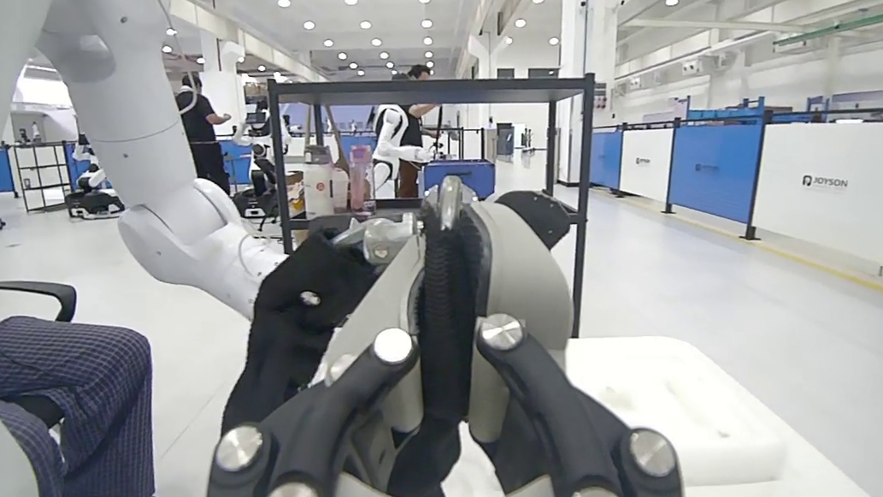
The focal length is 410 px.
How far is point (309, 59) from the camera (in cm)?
734.1
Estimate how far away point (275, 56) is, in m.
6.84
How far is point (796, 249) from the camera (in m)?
3.37
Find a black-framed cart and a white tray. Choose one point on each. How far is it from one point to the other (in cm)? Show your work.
Black-framed cart: at (429, 90), depth ≈ 94.8 cm
White tray: at (681, 399), depth ≈ 48.4 cm
Offset in the image plane ≈ 63.5 cm
Depth offset = 94.8 - 48.4 = 46.4 cm
Straight-line distance = sqrt(offset in the image plane^2 + depth offset^2) = sqrt(63.5^2 + 46.4^2) = 78.6 cm
